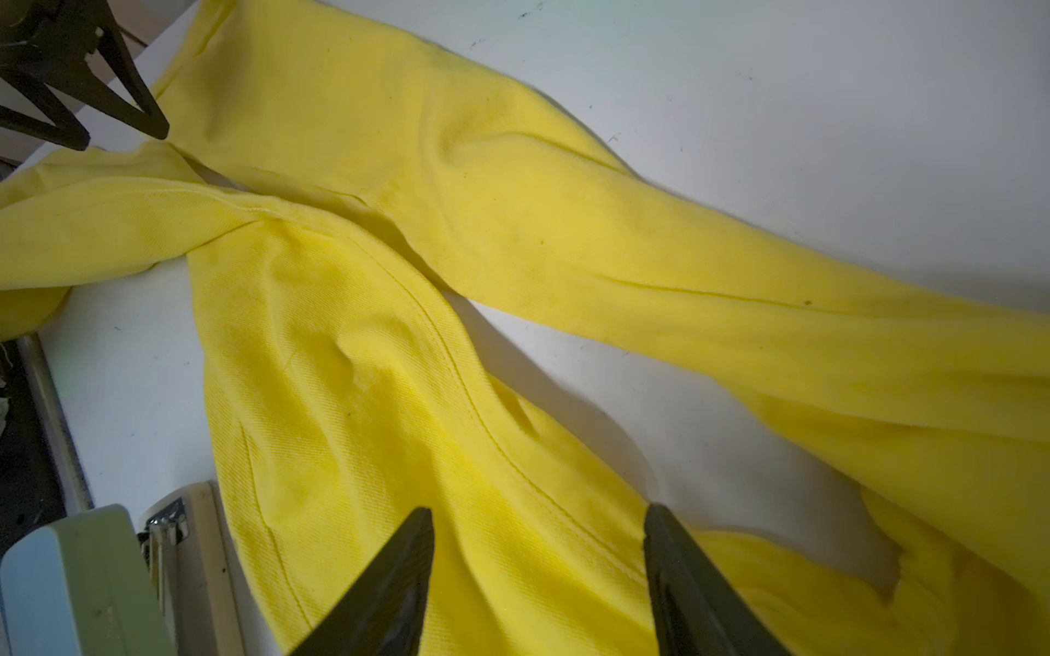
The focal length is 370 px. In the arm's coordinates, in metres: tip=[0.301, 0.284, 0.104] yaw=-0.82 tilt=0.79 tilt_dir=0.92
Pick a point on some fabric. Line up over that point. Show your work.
Fabric: pixel (417, 174)
Going straight down, the gripper lands at: (563, 491)
Offset right in the image ≈ -0.094 m
Offset up in the image ≈ 0.182 m
Image right, in the arm's axes = (cos(yaw), sin(yaw)) = (cos(-0.82), sin(-0.82)) = (0.682, -0.731)
Image up, in the arm's axes = (-sin(yaw), cos(yaw)) = (0.731, 0.682)
Move = offset right × image right + offset up × image up = -0.094 × (0.682, -0.731) + 0.182 × (0.731, 0.682) = (0.069, 0.193) m
Target = tip + move = (0.301, 0.284) + (0.069, 0.193) = (0.370, 0.477) m
Length of the move = √(0.069² + 0.193²) = 0.205 m
Lined up before moving (within 0.02 m)? 0.205 ≥ 0.02, so no
